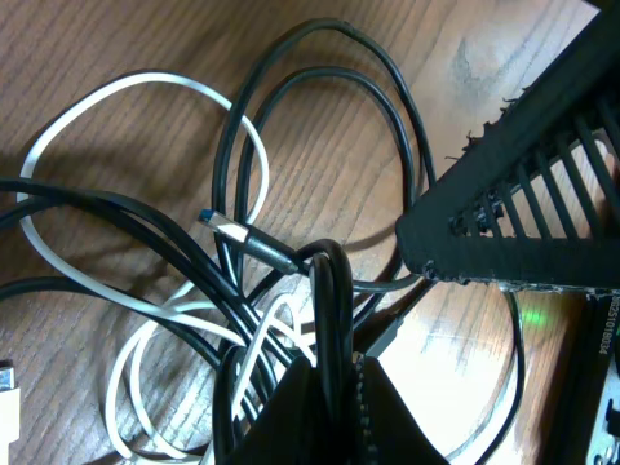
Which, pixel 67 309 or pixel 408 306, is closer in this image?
pixel 67 309

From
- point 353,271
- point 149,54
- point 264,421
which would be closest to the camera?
point 264,421

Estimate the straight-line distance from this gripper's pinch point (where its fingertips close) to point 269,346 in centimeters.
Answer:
6.2

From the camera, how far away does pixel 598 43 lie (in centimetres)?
7.1

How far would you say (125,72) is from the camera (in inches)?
6.36

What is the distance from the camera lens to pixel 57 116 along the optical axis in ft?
0.494

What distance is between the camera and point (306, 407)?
0.073 metres

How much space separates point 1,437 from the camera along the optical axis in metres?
0.140

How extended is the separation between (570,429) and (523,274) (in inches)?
10.45

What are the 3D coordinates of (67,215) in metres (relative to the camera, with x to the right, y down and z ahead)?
(-0.085, -0.006, 0.152)

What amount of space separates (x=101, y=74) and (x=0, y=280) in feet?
0.260

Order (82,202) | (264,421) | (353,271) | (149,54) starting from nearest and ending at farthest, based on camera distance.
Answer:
1. (264,421)
2. (82,202)
3. (149,54)
4. (353,271)

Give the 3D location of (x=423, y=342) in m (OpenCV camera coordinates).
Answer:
(0.064, 0.062, 0.233)

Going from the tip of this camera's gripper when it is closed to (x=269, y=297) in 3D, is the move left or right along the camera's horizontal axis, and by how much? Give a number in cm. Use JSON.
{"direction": "left", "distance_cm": 2.2}

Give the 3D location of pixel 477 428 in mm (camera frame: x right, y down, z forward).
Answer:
(104, 122, 253)

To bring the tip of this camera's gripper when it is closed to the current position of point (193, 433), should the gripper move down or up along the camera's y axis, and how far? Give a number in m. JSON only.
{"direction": "down", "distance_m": 0.047}

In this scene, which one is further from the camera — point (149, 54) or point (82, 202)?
point (149, 54)

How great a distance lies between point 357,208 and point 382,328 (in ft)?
0.211

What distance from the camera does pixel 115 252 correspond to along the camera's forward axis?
15.9 cm

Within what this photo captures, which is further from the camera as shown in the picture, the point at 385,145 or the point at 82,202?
the point at 385,145

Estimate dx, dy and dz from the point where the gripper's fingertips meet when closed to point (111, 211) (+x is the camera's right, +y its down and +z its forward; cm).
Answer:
(-7.0, -4.1, 4.7)

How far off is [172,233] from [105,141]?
46 millimetres

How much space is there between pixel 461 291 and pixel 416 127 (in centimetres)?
10.1

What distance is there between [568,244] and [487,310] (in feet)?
0.651

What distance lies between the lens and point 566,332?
0.992 feet

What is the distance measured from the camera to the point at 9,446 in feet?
0.467

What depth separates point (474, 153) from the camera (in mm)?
91
